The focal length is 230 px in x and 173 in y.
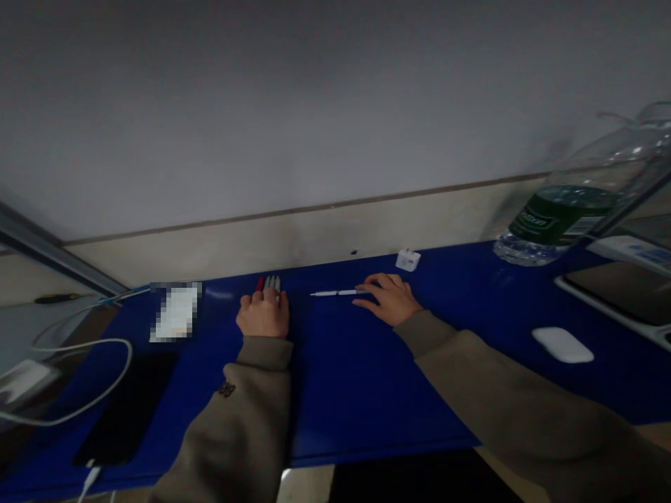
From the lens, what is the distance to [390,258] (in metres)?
0.588

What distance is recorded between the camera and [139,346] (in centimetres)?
38.1

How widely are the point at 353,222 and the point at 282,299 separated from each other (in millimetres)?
247

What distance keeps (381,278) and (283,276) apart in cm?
22.7

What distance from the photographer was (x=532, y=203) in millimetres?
436

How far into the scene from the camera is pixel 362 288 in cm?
43.8

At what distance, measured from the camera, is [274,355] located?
0.321 metres

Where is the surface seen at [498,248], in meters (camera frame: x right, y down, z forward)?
(0.343, -0.007, 0.524)

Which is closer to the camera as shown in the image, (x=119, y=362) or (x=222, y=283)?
(x=119, y=362)

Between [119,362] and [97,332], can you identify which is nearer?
[119,362]

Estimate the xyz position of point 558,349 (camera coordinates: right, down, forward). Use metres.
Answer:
(0.302, 0.178, 0.342)

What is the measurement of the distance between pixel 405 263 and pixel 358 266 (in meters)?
0.110

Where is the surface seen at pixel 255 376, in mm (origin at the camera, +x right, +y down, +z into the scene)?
(-100, 206, 270)

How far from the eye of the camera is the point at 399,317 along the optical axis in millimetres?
363

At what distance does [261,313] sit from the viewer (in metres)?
0.345

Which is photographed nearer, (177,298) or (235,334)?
(235,334)

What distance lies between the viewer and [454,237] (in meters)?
0.553

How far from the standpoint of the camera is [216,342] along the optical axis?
0.388 meters

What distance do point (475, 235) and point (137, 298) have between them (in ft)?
2.700

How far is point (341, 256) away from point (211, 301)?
32.0 cm

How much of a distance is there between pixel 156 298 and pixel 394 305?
53.2 centimetres
